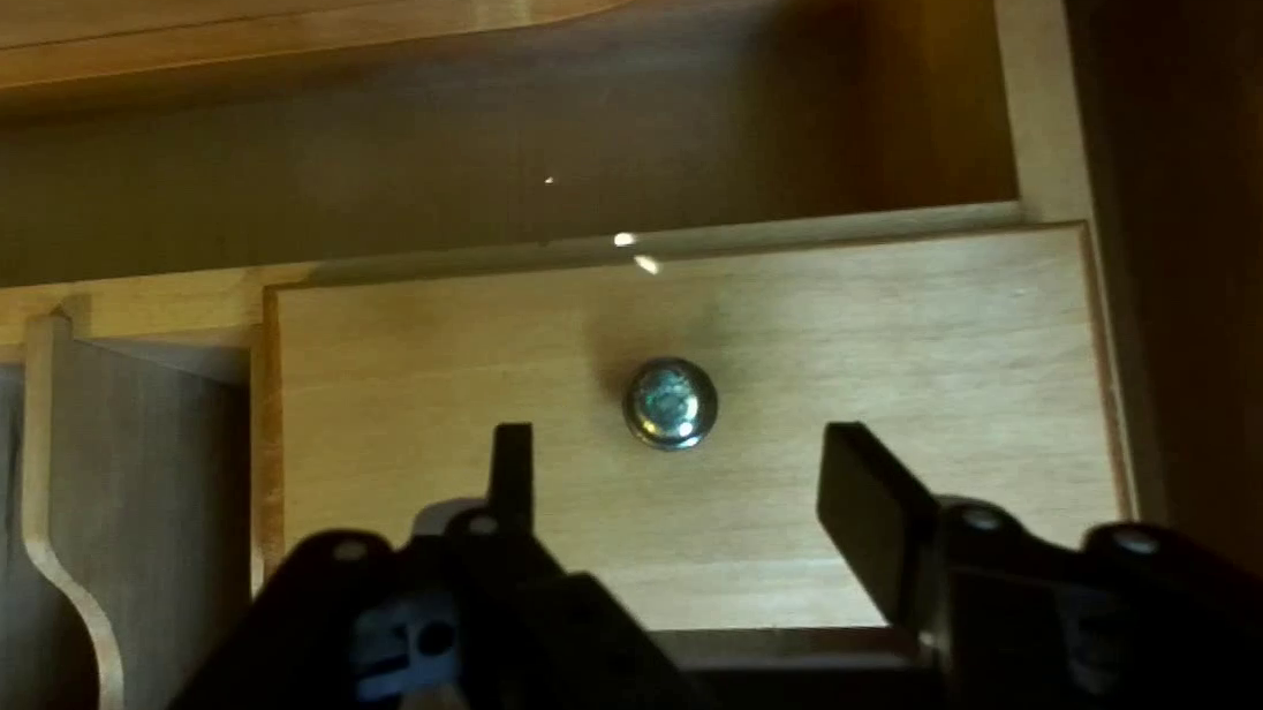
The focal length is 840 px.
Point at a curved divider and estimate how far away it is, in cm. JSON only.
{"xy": [63, 546], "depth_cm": 24.1}
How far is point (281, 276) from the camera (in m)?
0.244
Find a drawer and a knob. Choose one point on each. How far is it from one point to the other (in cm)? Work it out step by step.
Drawer: pixel (491, 362), depth ≈ 21.3 cm
Knob: pixel (671, 405), depth ≈ 19.5 cm
Gap across the image ≈ 4.3 cm
Depth gap = 21.3 − 19.5 = 1.8 cm
Distance = √(gap across the image² + depth gap²) = √(4.3² + 1.8²) = 4.7 cm
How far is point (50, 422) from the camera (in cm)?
24.1
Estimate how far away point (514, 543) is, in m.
0.118
